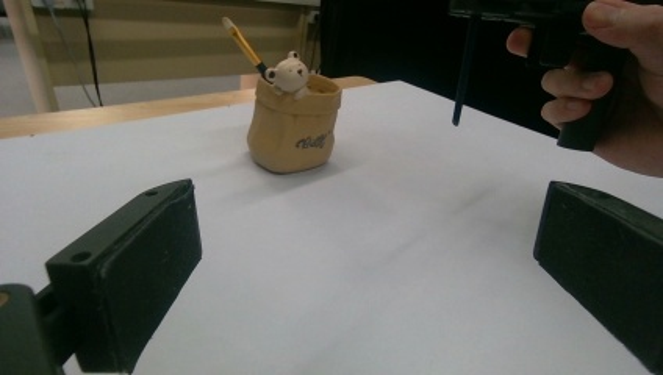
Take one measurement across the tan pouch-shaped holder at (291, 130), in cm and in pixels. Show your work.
Real size ≈ 7.3 cm
Edge pixels: (254, 117), (332, 130)
Size in pixels = √((332 − 254)² + (130 − 117)²) = 79 px
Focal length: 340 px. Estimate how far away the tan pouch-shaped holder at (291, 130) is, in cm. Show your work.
Distance from the camera = focal length × real size / size in pixels = 340 × 7.3 / 79 = 31.4 cm
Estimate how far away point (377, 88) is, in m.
0.62
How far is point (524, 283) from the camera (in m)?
0.25
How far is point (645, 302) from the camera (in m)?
0.07
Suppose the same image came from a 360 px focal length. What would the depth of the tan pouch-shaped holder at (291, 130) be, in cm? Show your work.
Distance from the camera = focal length × real size / size in pixels = 360 × 7.3 / 79 = 33.3 cm
